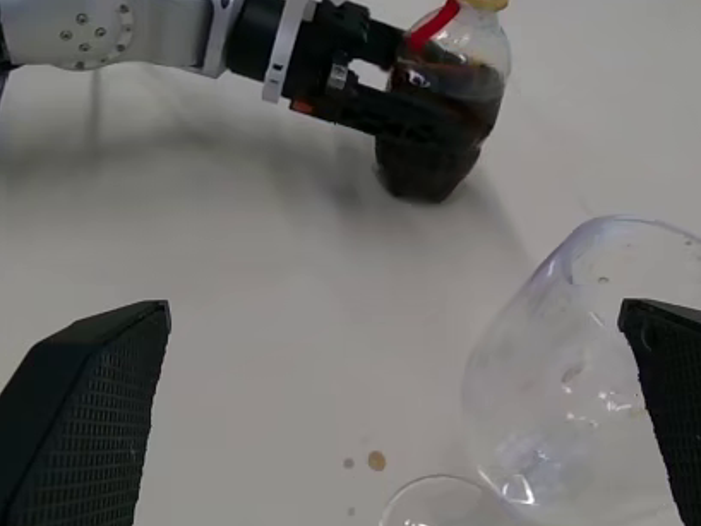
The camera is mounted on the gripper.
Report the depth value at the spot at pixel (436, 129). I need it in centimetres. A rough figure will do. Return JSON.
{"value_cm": 38}
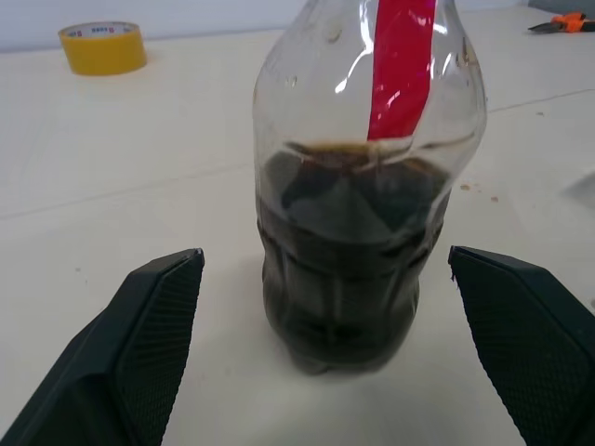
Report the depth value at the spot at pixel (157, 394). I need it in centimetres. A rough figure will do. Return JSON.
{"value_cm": 7}
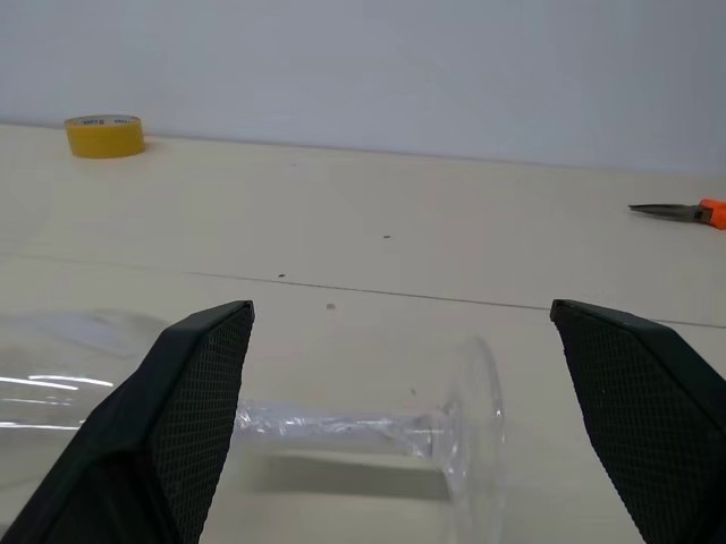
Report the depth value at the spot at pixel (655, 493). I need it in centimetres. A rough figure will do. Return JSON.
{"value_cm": 7}
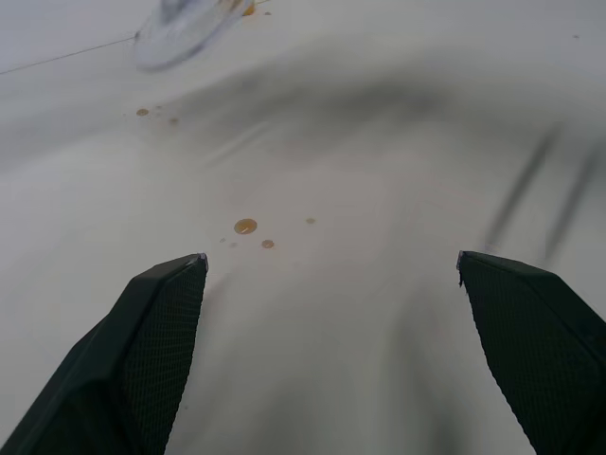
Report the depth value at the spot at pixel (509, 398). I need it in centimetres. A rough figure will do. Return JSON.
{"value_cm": 8}
